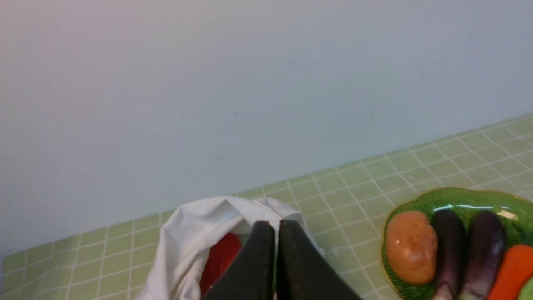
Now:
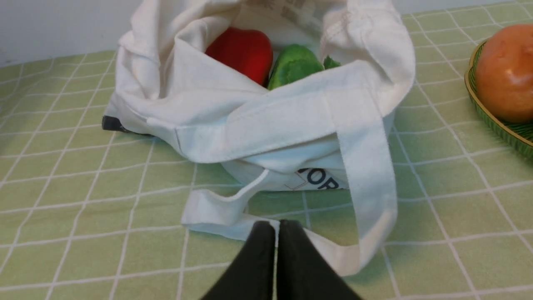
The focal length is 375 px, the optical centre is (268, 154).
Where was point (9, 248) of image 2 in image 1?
out of view
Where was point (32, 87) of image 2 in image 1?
[41, 279]
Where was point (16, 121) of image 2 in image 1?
out of view
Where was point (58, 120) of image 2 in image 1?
out of view
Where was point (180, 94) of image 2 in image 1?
out of view
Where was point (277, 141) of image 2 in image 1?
out of view
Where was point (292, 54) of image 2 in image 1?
hidden
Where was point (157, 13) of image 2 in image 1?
[165, 278]
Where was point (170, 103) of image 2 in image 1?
out of view
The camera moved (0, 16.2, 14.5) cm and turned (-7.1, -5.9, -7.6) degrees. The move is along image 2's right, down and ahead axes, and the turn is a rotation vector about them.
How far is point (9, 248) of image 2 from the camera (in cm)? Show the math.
Same point in image 1: out of view, so can't triangulate
Depth by eye ≈ 29.8 cm
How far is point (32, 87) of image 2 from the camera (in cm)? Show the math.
Same point in image 1: (41, 279)
Lens distortion: small
Without the rotation = (41, 279) rotated by (7.1, 5.9, 7.6) degrees = (86, 198)
Parallax in y = 198 − 87 = 111 px
Pixels from centre = 198 − 154 = 44 px
Depth = (focal length × move down − pixels from centre × move ahead) / parallax = (375 × 16.2 − 44 × 14.5) / 111 = (6075 − 638) / 111 = 5437 / 111 = 49.0 cm
